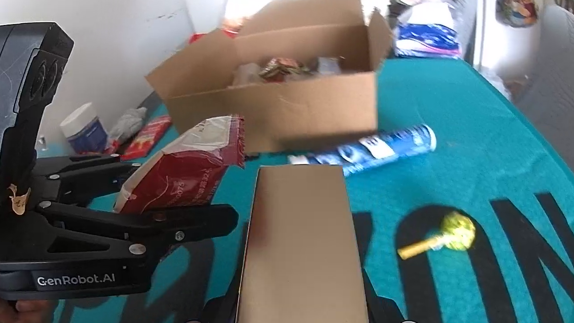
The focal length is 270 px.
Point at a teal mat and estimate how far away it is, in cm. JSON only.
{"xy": [507, 165], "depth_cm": 23.1}
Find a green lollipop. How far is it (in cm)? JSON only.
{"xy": [454, 232], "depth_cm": 17.5}
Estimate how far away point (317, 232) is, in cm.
10.7
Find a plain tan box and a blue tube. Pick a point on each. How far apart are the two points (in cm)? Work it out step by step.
Plain tan box: pixel (303, 268), depth ≈ 9.6 cm
Blue tube: pixel (369, 152), depth ≈ 23.8 cm
Gap across the image ≈ 9.1 cm
Depth gap = 23.8 - 9.6 = 14.2 cm
Straight-line distance = √(gap across the image² + depth gap²) = √(9.1² + 14.2²) = 16.9 cm
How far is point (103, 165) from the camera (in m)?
0.145
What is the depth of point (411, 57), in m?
0.481
